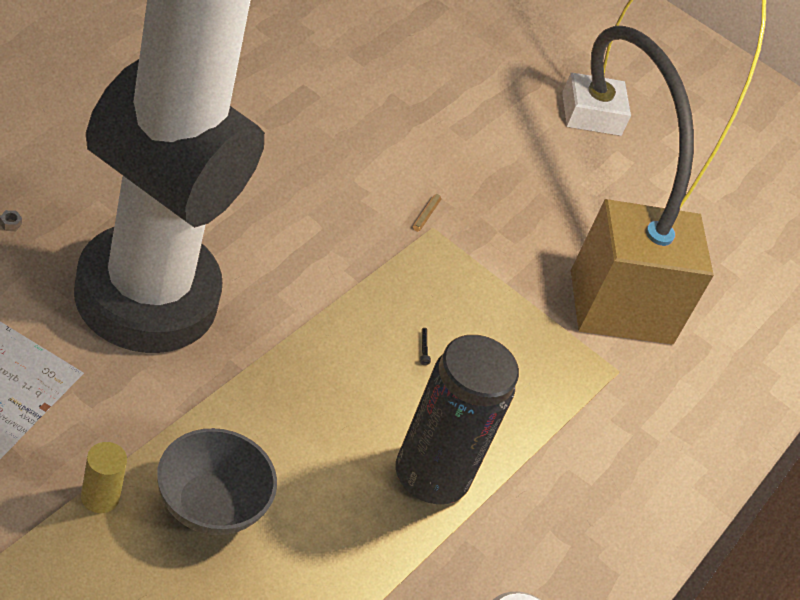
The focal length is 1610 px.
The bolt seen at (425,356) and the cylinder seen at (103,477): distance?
32 centimeters
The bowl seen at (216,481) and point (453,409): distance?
20 centimeters
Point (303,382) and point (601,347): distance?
28 centimeters
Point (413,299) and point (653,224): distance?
22 centimeters
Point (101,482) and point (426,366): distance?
32 centimeters
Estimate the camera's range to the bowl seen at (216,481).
123 centimeters
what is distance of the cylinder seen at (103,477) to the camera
116 centimeters
